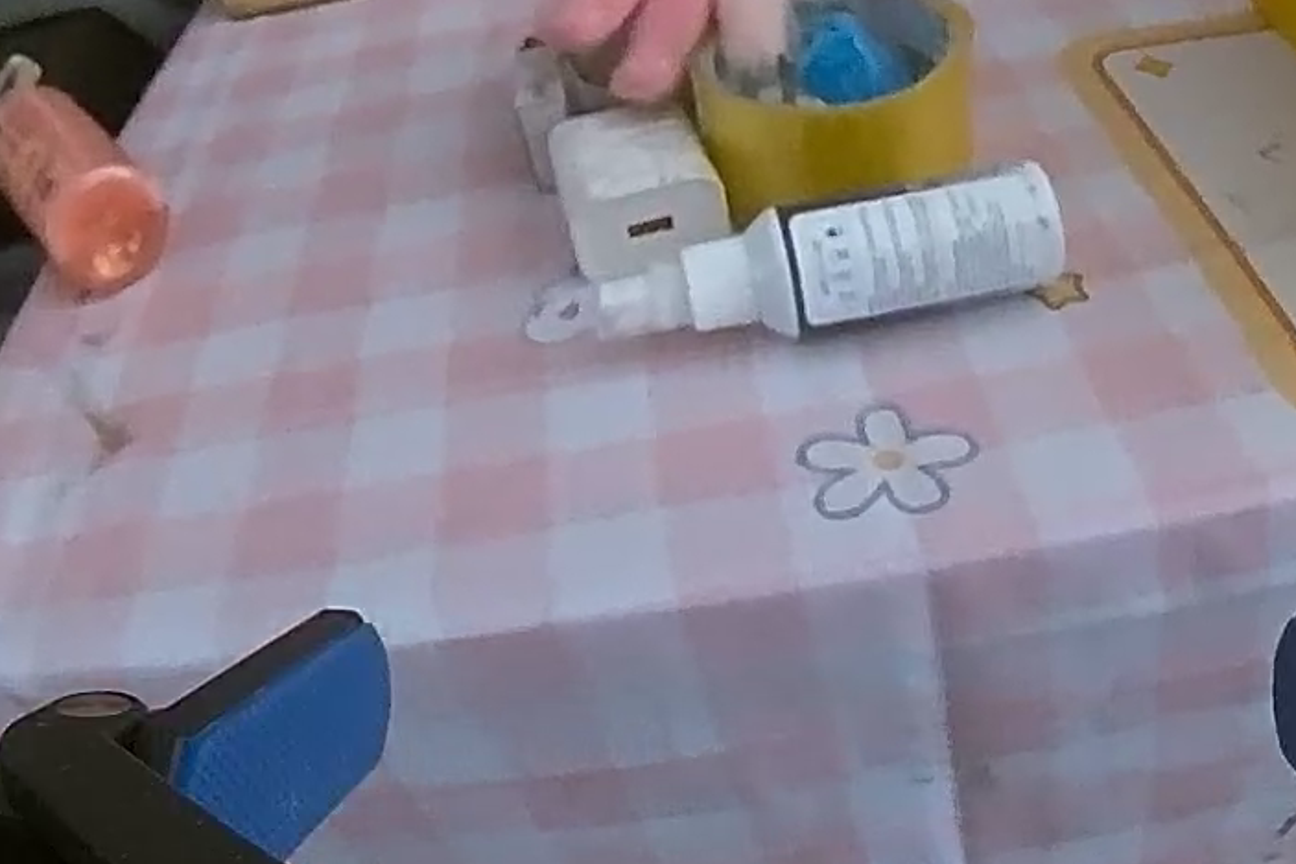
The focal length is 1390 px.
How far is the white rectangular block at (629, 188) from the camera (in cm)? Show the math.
Physical size ~ 4.2 cm
Edge pixels: (563, 208), (710, 164)
Size in the image = sqrt((710 - 563)**2 + (208 - 164)**2) = 153 px
Distance = focal length * physical size / size in the image = 1390 * 4.2 / 153 = 38.2 cm
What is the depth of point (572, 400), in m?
0.341
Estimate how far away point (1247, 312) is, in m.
0.345
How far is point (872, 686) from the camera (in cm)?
30.3
